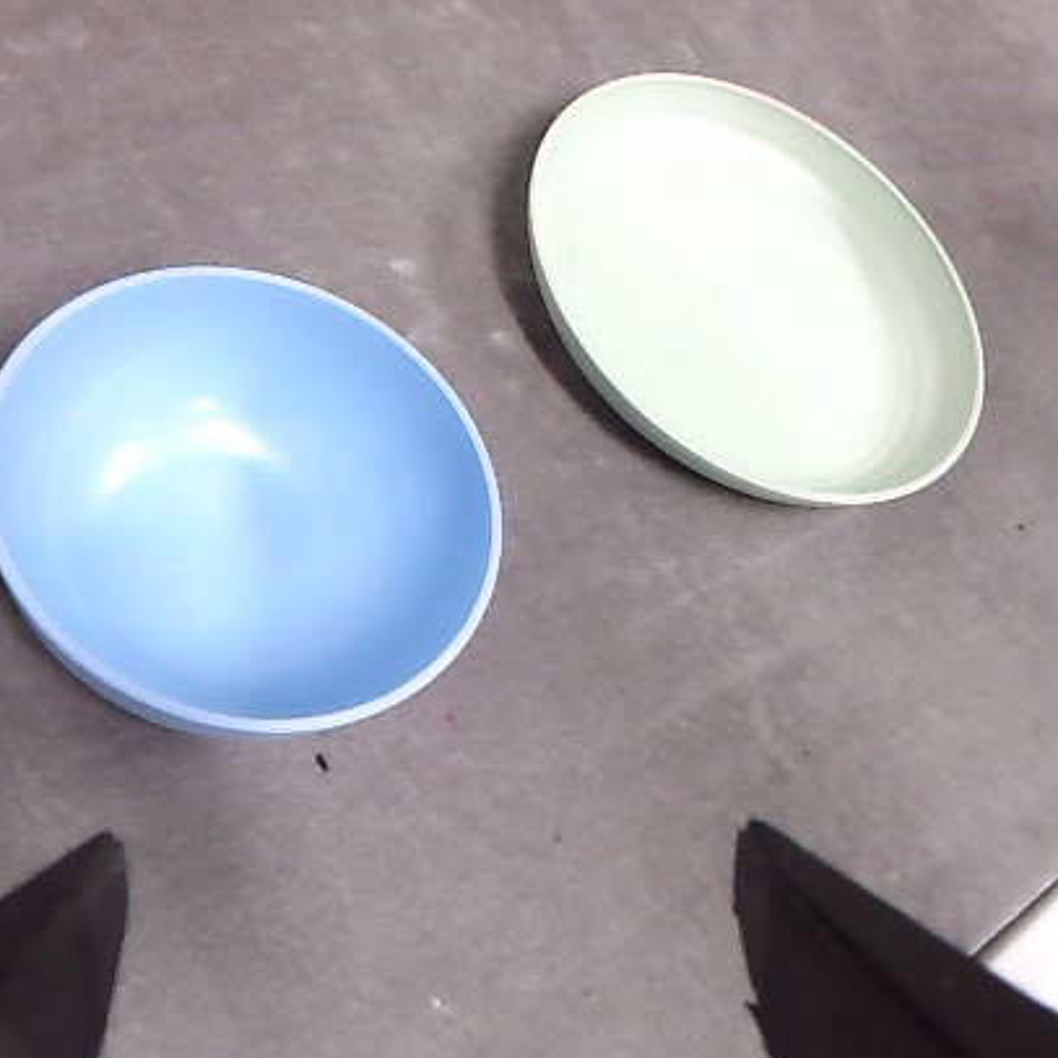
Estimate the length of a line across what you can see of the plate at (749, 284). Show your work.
Physical span: about 19.9 cm
Opposite edges: (552, 124), (951, 466)
Span in pixels = sqrt((951 - 552)^2 + (466 - 124)^2) = 526 px
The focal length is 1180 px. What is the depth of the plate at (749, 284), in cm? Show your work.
Depth = focal length * physical span / span in pixels = 1180 * 19.9 / 526 = 44.6 cm
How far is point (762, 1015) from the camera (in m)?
0.11
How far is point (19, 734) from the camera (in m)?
0.31
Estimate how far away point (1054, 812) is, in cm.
42.7
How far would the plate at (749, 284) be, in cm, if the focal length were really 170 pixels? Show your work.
Depth = focal length * physical span / span in pixels = 170 * 19.9 / 526 = 6.4 cm
